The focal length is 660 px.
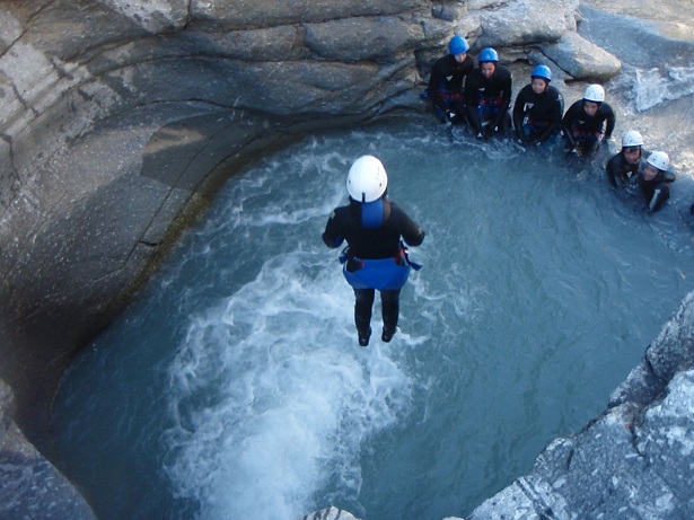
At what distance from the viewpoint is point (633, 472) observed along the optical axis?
10.7 ft

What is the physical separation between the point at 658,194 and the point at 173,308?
486cm

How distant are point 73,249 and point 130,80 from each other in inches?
66.6

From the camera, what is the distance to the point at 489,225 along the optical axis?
6.79 m

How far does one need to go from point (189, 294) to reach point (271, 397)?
1.45 metres

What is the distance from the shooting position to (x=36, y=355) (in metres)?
5.85

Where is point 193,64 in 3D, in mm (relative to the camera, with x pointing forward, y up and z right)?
(6602, 1954, -1536)

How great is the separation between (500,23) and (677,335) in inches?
196

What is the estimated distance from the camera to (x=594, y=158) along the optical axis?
7039mm

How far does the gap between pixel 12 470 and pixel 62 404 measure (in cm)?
157

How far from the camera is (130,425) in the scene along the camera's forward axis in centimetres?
574

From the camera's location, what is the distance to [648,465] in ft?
10.7

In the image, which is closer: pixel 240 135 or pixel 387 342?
pixel 387 342

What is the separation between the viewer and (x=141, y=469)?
549 centimetres

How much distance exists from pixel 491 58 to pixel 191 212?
356 cm

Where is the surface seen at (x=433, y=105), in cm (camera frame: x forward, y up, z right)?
(766, 180, 101)

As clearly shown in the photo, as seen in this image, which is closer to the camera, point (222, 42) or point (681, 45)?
point (222, 42)

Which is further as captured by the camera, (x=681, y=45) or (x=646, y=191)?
(x=681, y=45)

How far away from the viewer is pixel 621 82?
777 centimetres

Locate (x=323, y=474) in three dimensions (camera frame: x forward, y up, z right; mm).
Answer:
(5332, -1733, -192)

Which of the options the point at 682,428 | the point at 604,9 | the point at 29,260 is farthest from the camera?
the point at 604,9

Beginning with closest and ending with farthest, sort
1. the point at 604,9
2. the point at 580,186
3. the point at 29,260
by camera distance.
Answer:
the point at 29,260, the point at 580,186, the point at 604,9

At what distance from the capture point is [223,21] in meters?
6.32
